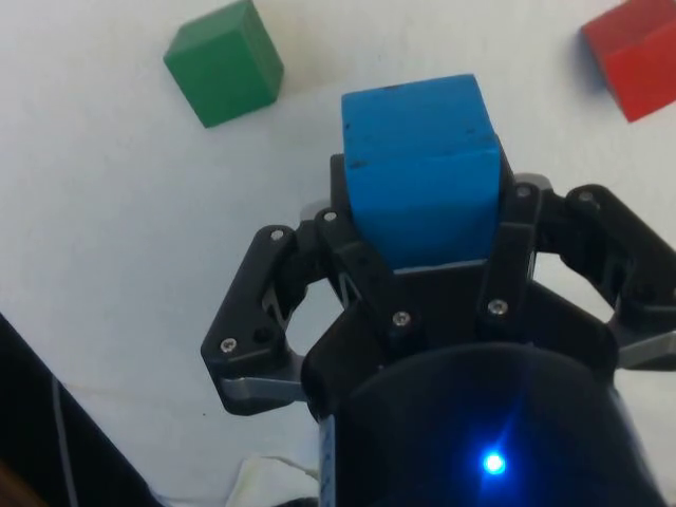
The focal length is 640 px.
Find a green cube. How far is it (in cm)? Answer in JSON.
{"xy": [223, 63], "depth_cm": 37.1}
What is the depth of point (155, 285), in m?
0.564
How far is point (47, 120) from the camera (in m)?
0.460
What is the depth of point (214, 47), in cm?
36.4
